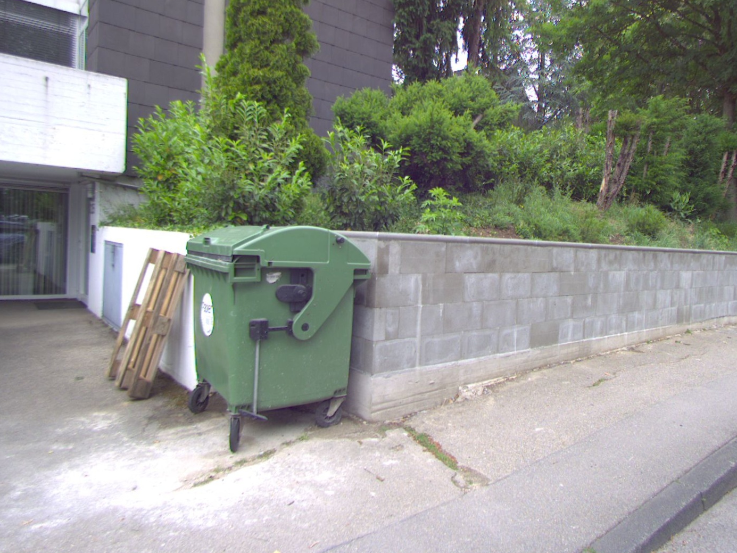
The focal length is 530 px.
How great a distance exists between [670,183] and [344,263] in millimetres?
11126

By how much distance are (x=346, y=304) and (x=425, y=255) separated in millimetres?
862

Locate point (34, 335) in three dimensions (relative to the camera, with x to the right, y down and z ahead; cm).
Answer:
(-411, 69, 699)

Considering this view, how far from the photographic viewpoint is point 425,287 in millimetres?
4340

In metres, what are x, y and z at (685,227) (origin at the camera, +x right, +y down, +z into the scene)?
(7.54, -1.11, 11.89)

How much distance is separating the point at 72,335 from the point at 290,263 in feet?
15.3

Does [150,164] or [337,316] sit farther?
[150,164]

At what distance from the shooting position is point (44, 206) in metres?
10.1

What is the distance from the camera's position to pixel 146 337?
16.5ft

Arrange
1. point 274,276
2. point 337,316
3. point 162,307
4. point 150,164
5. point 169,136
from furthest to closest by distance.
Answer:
point 169,136 → point 150,164 → point 162,307 → point 337,316 → point 274,276

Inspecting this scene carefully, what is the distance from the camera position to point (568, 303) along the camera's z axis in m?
5.58

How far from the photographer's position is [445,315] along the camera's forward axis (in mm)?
4507

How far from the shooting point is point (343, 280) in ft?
12.3

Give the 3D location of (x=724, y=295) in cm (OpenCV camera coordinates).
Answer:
(583, 30, 818)

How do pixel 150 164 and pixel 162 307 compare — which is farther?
pixel 150 164

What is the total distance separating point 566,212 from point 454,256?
547 centimetres

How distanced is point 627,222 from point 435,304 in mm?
7367

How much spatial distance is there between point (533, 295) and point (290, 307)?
2704 millimetres

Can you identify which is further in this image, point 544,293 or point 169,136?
point 169,136

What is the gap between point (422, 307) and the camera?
4360mm

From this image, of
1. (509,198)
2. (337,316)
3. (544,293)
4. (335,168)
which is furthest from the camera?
(509,198)

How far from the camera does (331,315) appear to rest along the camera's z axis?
12.5 feet

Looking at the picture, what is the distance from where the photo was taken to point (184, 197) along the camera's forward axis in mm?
4896
